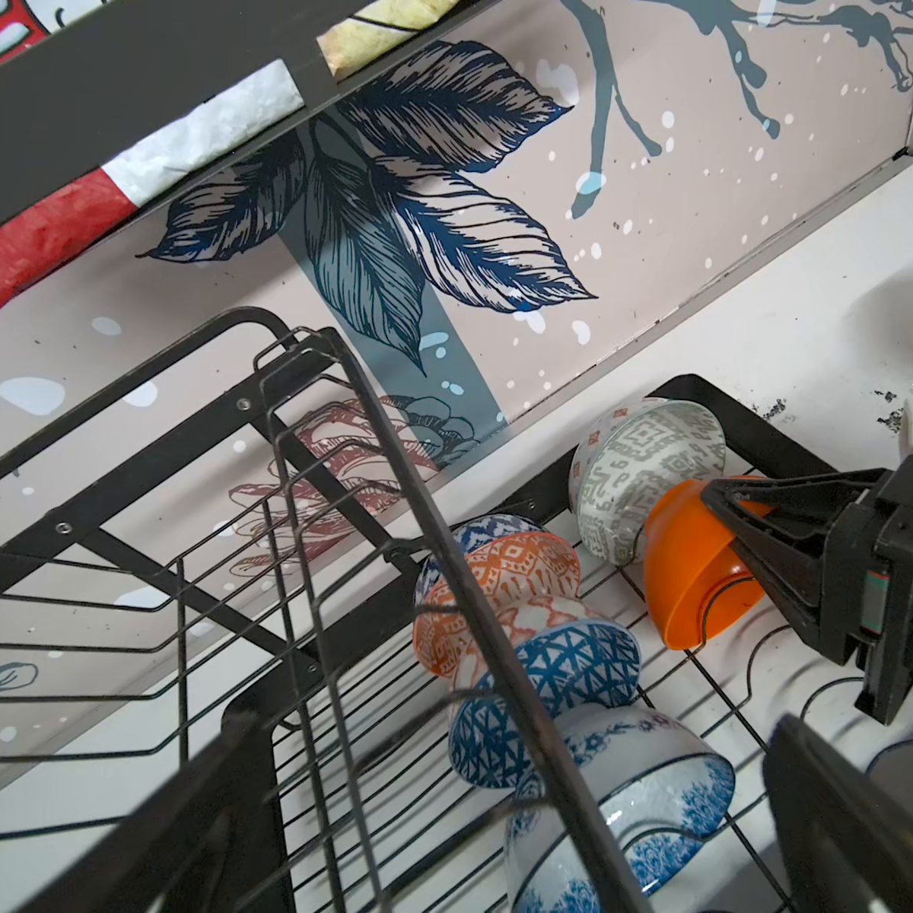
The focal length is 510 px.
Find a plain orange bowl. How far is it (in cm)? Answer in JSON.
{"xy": [682, 577], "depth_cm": 26.3}
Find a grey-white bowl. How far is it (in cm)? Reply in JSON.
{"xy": [644, 467], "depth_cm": 32.8}
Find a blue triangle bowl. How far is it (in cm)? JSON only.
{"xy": [572, 672], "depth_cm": 26.0}
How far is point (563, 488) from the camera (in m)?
0.397
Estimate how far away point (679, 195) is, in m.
0.510
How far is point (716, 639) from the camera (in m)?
0.327
